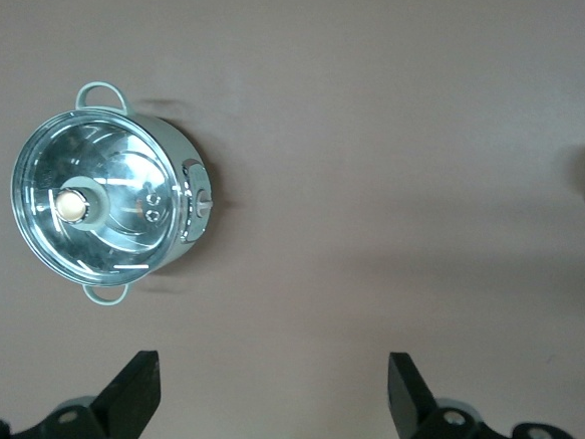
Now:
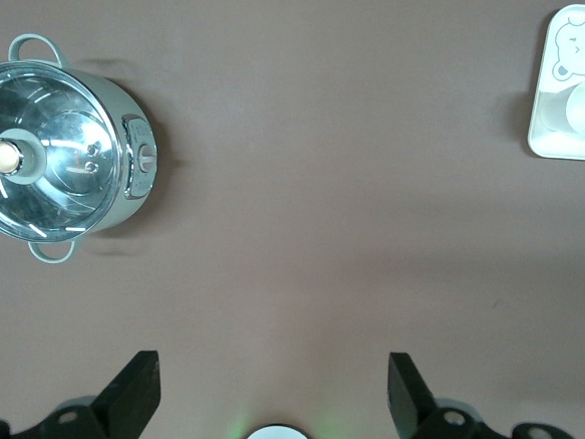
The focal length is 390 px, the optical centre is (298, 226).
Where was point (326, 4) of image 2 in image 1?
[388, 51]
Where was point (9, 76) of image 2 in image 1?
[75, 122]
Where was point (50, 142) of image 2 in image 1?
[106, 180]
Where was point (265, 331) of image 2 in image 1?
[308, 374]
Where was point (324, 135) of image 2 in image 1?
[379, 181]
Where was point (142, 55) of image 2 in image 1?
[199, 97]
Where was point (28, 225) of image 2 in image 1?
[83, 267]
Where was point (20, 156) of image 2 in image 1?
[86, 204]
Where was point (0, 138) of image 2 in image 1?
[67, 187]
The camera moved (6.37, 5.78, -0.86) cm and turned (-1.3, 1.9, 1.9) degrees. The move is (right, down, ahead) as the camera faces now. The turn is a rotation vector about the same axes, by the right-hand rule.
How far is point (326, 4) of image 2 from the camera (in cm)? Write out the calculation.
In image 1: (388, 51)
Lens distortion: small
With the camera's turn undone = (388, 51) rotated by (1.3, -1.9, -1.9) degrees = (369, 39)
Shift in x = 369 - 326 = 43 px
Pixels from centre = 369 - 298 = 71 px
Depth = (focal length * move right - pixels from centre * move ahead) / shift = (390 * 6.37 - 71 * (-0.86)) / 43 = (2484.3 - (-61.06)) / 43 = 2545.36 / 43 = 59.2 cm
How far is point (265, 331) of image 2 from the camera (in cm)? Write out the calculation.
In image 1: (308, 374)
Lens distortion: small
With the camera's turn undone = (308, 374) rotated by (1.3, -1.9, -1.9) degrees = (300, 364)
Shift in x = 300 - 265 = 35 px
Pixels from centre = 300 - 298 = 2 px
Depth = (focal length * move right - pixels from centre * move ahead) / shift = (390 * 6.37 - 2 * (-0.86)) / 35 = (2484.3 - (-1.72)) / 35 = 2486.02 / 35 = 71.0 cm
